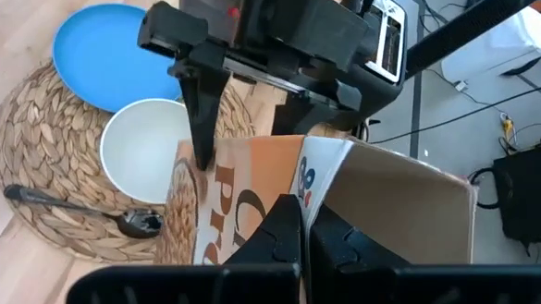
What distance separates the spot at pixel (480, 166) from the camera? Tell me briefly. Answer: The spot at pixel (480, 166) sits about 87.2 inches away.
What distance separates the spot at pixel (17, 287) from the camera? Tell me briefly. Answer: The spot at pixel (17, 287) sits about 14.6 inches away.
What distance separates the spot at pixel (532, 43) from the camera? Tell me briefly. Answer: The spot at pixel (532, 43) sits about 85.1 inches away.
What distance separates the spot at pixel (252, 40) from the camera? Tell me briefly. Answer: The spot at pixel (252, 40) sits about 8.2 inches away.
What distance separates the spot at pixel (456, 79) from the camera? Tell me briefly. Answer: The spot at pixel (456, 79) sits about 99.1 inches away.
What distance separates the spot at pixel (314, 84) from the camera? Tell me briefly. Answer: The spot at pixel (314, 84) sits about 10.3 inches away.
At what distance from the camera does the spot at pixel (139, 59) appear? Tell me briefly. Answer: It's roughly 20.0 inches from the lens.
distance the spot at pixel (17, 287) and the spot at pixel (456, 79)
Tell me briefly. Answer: approx 116.8 inches
